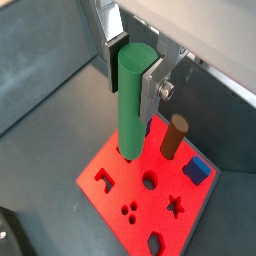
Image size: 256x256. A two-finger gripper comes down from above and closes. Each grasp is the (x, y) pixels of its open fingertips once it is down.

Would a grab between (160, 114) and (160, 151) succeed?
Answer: No

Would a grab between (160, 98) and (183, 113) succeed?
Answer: No

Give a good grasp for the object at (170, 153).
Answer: [[163, 124], [187, 143]]

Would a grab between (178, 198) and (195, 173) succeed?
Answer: No

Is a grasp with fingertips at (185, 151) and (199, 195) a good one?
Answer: No

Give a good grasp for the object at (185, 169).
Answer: [[190, 151], [205, 195]]

